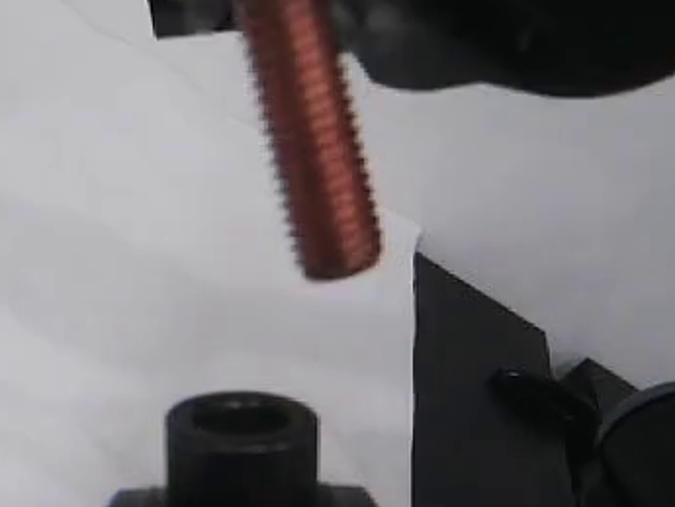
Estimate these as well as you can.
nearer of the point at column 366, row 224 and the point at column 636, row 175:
the point at column 366, row 224
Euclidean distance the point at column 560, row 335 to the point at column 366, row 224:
70 cm
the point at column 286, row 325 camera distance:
55 cm
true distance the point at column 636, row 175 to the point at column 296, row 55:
64 cm
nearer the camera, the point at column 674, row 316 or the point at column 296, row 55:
the point at column 296, row 55
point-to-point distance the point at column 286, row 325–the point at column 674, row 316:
35 cm
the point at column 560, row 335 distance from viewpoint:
78 cm
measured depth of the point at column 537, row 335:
76 cm
